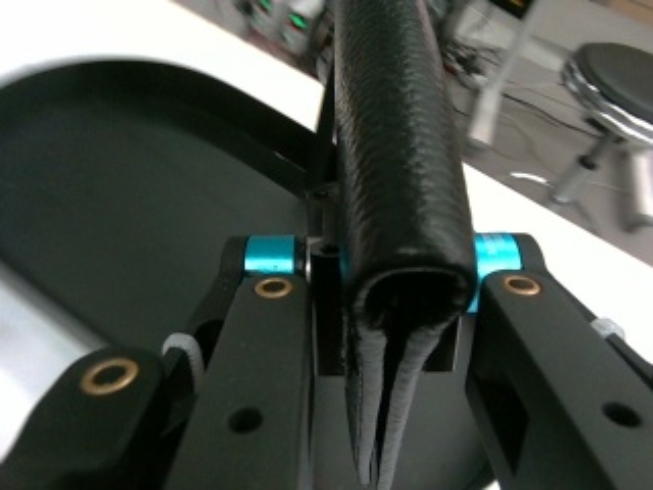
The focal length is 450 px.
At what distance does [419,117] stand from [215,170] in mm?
193

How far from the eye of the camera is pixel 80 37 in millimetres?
305

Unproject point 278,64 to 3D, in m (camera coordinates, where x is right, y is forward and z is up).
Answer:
(-0.038, 0.353, 0.144)

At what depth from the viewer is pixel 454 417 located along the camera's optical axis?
192 millimetres

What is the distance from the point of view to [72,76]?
248 mm

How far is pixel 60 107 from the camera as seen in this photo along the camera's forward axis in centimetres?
25.1

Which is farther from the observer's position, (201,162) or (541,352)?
(201,162)

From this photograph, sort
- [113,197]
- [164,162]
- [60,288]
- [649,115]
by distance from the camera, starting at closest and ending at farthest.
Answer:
[60,288] → [113,197] → [164,162] → [649,115]

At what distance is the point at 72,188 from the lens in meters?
0.224

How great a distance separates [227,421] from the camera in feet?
0.163

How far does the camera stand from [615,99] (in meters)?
0.751

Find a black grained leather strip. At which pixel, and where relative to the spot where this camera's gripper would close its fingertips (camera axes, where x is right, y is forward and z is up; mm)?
[398,154], offset (1, -37, 22)

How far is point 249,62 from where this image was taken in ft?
1.124

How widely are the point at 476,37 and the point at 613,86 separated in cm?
122.6

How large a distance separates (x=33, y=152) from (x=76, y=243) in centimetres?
6.5

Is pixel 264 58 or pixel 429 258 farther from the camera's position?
pixel 264 58

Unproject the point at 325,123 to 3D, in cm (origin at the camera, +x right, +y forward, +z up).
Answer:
(0.0, 22.5, 6.1)

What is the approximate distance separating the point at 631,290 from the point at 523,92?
1724 millimetres
